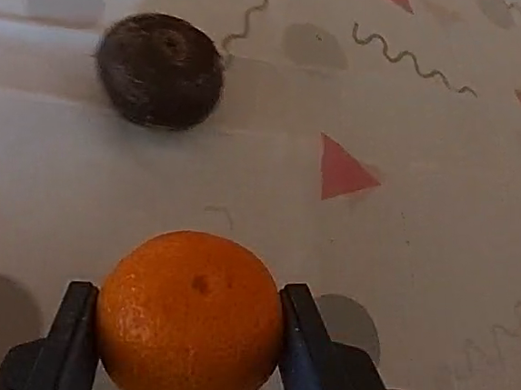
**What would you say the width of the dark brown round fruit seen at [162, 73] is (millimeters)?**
Roughly 40 mm

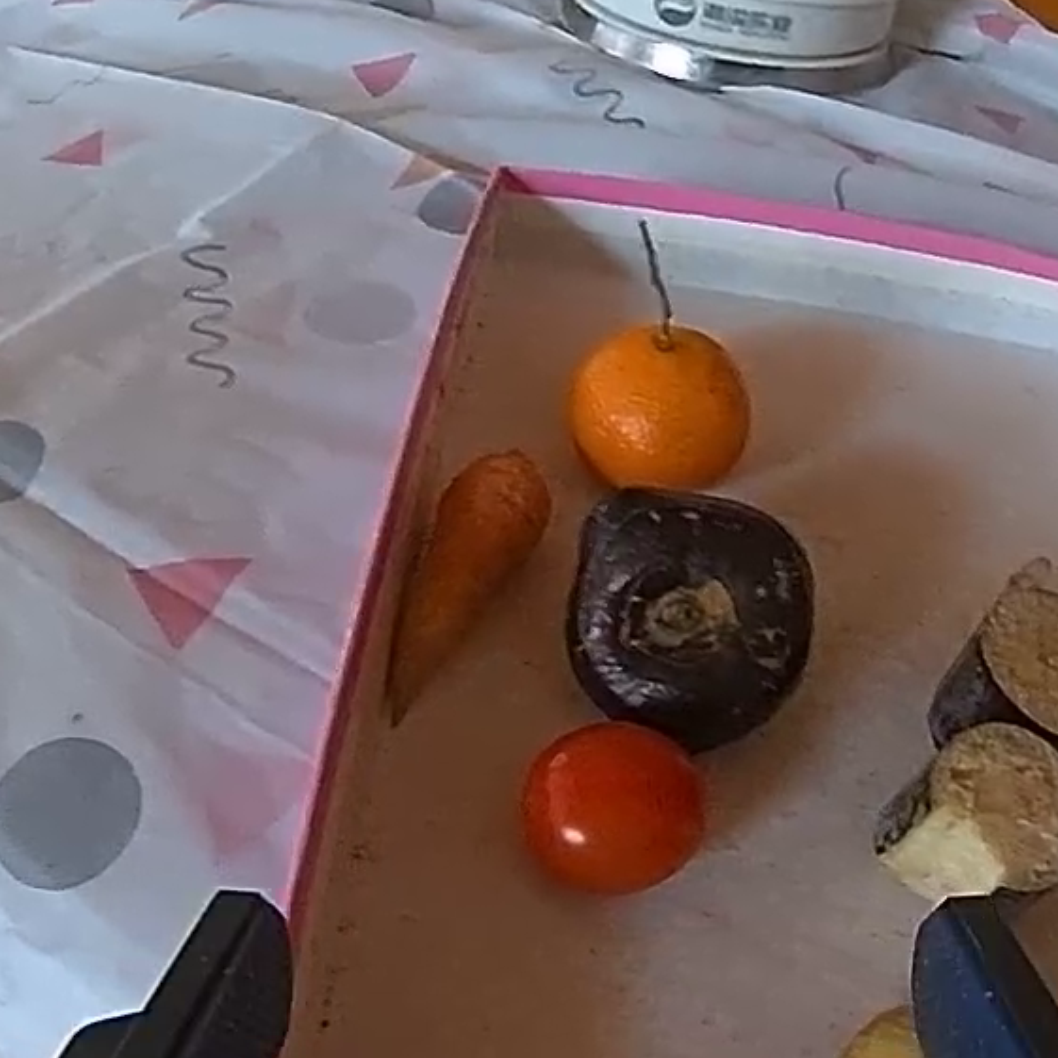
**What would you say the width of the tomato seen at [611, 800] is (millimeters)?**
Roughly 30 mm

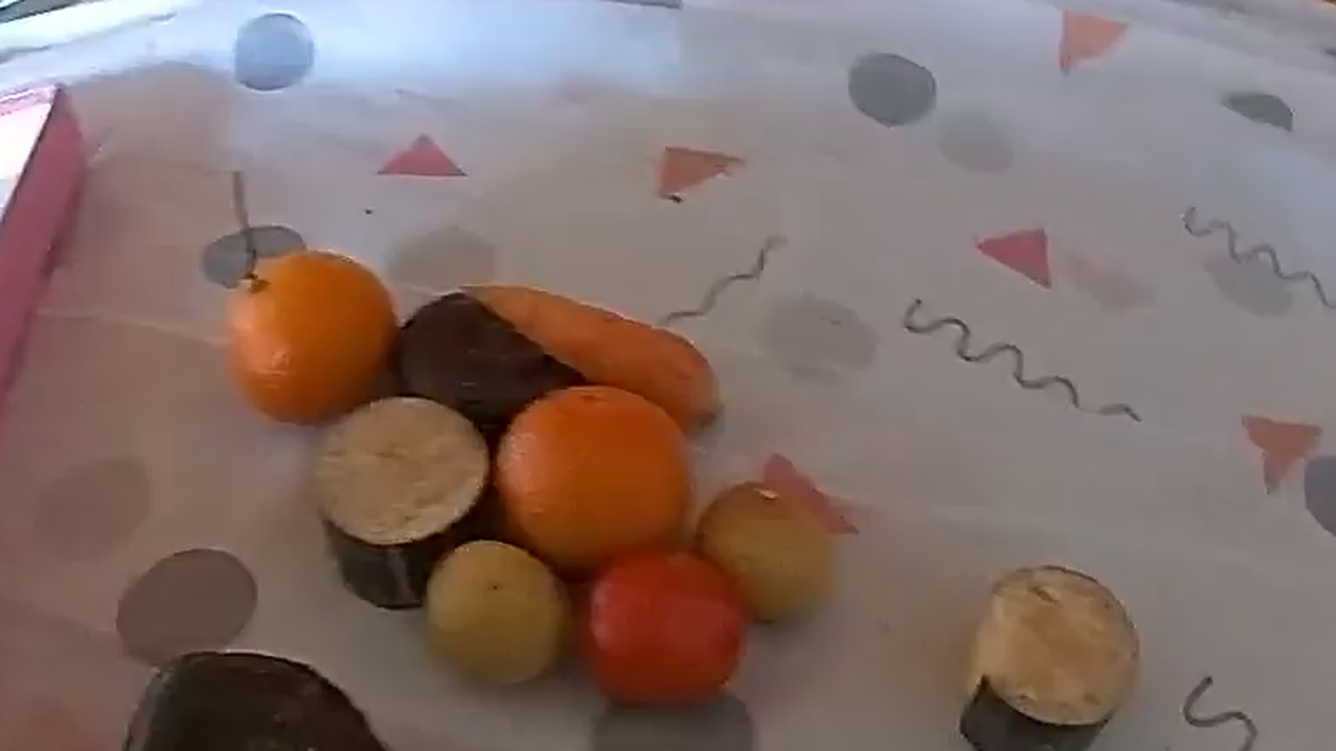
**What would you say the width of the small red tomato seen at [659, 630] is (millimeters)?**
Roughly 30 mm

